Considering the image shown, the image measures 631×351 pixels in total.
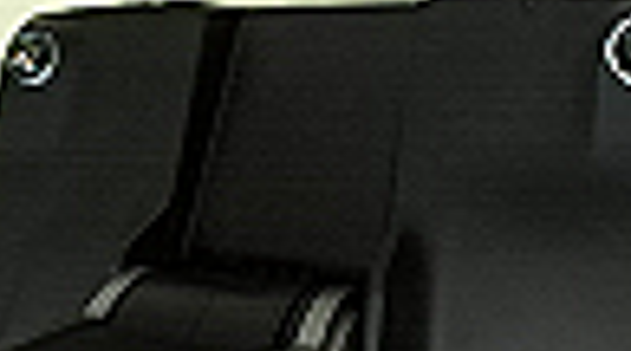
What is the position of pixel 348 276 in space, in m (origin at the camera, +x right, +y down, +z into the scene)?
(0.026, 0.077, 0.452)

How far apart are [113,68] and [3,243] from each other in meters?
0.187

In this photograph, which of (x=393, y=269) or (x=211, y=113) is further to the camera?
(x=211, y=113)

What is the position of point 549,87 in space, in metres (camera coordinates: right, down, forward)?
(0.167, -0.063, 0.400)

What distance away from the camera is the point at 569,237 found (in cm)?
38.1

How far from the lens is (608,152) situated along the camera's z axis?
380 millimetres

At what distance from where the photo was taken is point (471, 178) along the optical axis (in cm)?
40.8

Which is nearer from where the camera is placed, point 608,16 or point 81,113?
point 608,16

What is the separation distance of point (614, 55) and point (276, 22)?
0.998 ft

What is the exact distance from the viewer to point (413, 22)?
1.466ft

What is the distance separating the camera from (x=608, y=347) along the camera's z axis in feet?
1.191

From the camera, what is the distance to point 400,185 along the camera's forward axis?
424 millimetres

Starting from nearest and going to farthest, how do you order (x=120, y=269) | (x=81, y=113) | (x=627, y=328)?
1. (x=627, y=328)
2. (x=120, y=269)
3. (x=81, y=113)

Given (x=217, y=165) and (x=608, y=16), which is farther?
(x=217, y=165)

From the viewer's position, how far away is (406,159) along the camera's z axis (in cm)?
42.7

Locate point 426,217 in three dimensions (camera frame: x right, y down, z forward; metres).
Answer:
(0.079, 0.030, 0.412)

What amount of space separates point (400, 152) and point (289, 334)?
15.6 centimetres

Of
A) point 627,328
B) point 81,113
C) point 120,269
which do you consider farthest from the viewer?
point 81,113

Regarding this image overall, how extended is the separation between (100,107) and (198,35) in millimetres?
111

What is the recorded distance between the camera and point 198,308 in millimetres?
380

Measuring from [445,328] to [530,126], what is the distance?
0.152m

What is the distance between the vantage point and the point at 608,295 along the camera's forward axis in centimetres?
36.8

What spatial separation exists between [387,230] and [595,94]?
0.598ft
